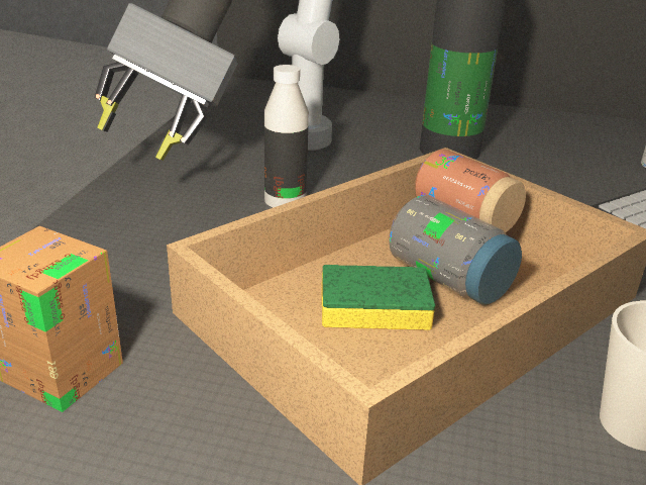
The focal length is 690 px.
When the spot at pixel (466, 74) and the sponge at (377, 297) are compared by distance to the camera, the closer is the sponge at (377, 297).
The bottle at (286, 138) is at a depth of 79.7 centimetres.
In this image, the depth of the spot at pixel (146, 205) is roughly 83.9 centimetres.
